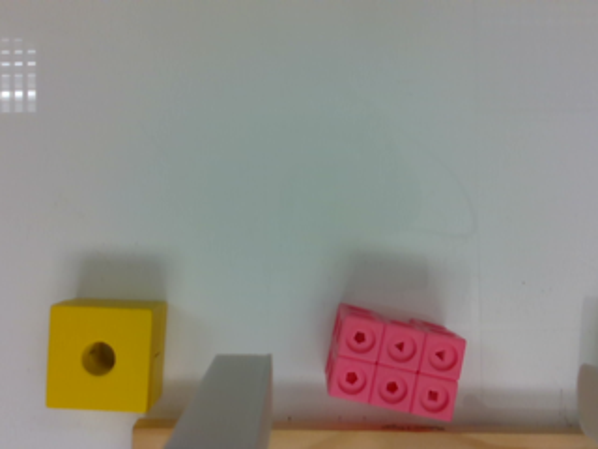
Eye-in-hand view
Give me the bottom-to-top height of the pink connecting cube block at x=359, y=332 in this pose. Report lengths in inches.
Roughly 1.4 inches
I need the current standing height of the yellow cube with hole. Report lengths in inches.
Roughly 1.1 inches
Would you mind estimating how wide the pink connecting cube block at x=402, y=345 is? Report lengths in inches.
Roughly 0.7 inches
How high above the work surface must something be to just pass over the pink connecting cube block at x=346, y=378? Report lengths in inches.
Roughly 1.4 inches
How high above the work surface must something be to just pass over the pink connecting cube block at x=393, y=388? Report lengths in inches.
Roughly 1.5 inches
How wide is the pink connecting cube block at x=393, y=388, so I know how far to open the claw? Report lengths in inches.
Roughly 0.7 inches
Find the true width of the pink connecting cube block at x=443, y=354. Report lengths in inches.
Roughly 0.7 inches
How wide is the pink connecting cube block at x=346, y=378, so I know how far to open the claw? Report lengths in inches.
Roughly 0.9 inches
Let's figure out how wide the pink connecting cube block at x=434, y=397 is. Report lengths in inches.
Roughly 0.7 inches
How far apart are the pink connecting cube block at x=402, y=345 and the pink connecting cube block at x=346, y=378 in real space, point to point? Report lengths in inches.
Roughly 1.2 inches
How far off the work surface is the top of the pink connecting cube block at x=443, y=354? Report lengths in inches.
Roughly 1.5 inches
